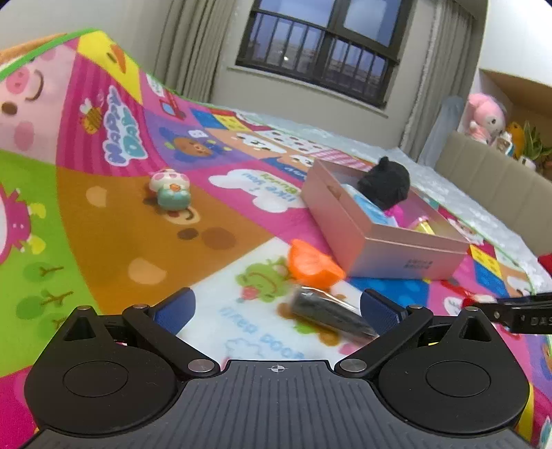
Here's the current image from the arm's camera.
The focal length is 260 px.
* **camera proximity the beige headboard at column 489, row 172 vs the point at column 459, row 321:** the point at column 459, row 321
* **farther from camera (the pink box at column 375, row 238 vs the dark wrapped packet at column 328, row 314):** the pink box
* **nearer of the pastel toy at column 171, row 190 and the orange toy at column 312, row 264:** the orange toy
* **range to the play mat at column 114, row 238:** 202 mm
* **the black plush at column 385, row 186 range from camera:** 349 mm
* **the point at column 309, row 34 camera range:** 1679 mm
